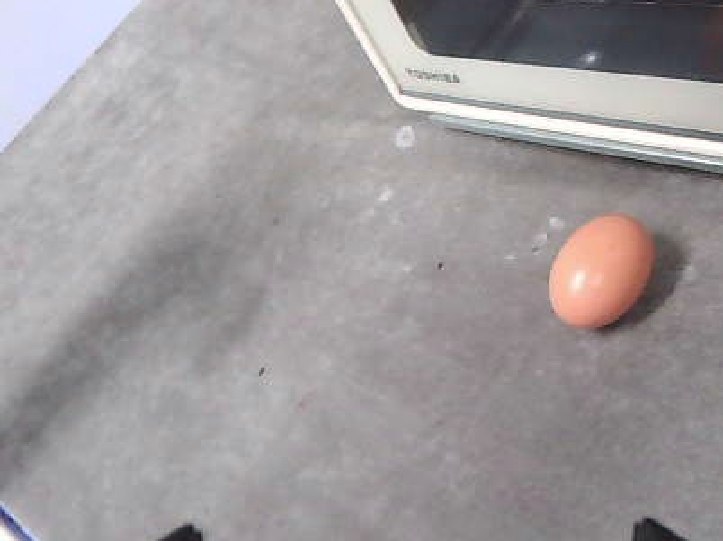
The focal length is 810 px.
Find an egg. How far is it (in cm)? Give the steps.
Position in the image: (601, 270)
Endpoints: (574, 324), (628, 217)
Apparent span = √((628 - 574)² + (324 - 217)²) = 120 px
Real span ≈ 5.6 cm
Distance from the camera = focal length · real span / apparent span = 810 · 5.6 / 120 = 37.8 cm
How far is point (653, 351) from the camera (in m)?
0.372
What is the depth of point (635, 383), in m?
0.367
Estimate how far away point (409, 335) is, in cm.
44.2
